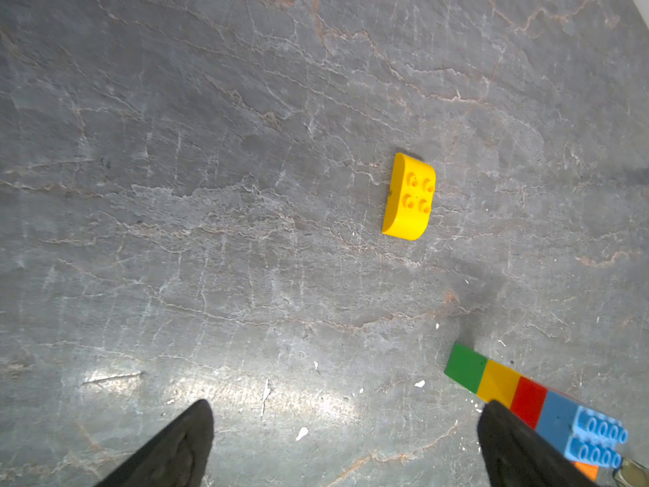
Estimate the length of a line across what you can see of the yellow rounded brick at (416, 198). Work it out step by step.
Actual size ≈ 3.7 cm
Edge pixels: (389, 193), (432, 201)
Apparent size = √((432 − 389)² + (201 − 193)²) = 44 px
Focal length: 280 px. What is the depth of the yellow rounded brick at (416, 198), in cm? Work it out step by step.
Depth = focal length × actual size ÷ apparent size = 280 × 3.7 ÷ 44 = 23.5 cm
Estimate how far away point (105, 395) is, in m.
0.16
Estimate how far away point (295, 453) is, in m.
0.22
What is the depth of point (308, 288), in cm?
21.0
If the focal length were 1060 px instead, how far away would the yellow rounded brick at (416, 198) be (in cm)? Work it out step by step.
Depth = focal length × actual size ÷ apparent size = 1060 × 3.7 ÷ 44 = 89.1 cm
